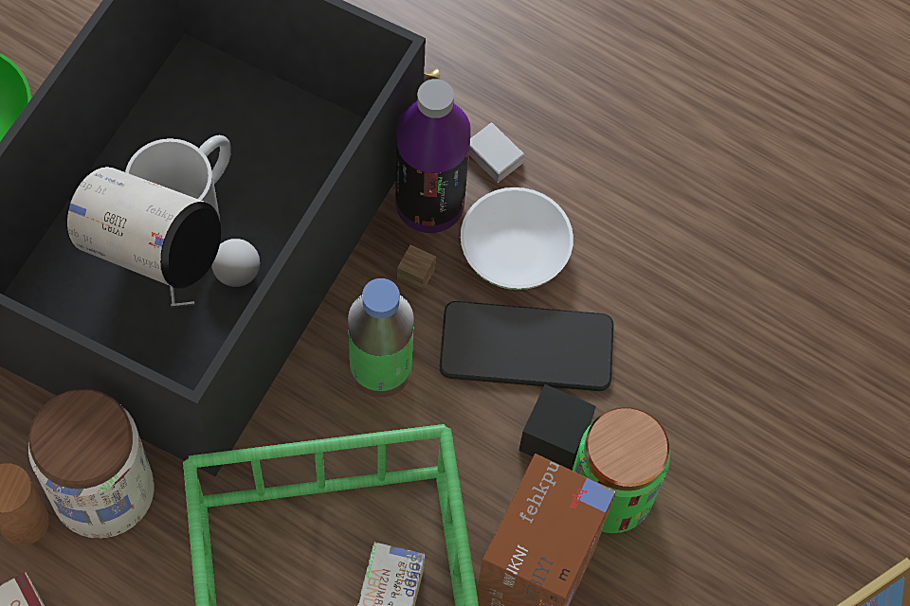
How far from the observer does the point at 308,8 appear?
1572 mm

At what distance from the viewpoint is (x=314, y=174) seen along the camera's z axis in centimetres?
166.5

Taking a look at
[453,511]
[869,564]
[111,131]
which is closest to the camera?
[453,511]

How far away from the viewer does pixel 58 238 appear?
1.627m

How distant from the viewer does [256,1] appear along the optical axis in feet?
5.265

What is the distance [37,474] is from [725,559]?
0.575m

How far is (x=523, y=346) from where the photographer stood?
1.594 m

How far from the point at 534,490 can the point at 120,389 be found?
348mm

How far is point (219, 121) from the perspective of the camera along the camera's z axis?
66.32 inches

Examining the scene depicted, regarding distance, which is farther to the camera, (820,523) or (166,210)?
(820,523)

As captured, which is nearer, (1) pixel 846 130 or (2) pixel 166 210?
(2) pixel 166 210

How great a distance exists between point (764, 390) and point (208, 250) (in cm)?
50.5

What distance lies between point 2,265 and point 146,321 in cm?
13.3

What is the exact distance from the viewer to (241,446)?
1553mm

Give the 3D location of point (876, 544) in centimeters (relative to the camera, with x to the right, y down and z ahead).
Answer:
(36.0, 20.7, 153.8)

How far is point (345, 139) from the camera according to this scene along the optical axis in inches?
66.21

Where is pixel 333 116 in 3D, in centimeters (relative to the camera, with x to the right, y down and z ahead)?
(-11.4, -17.5, 169.1)
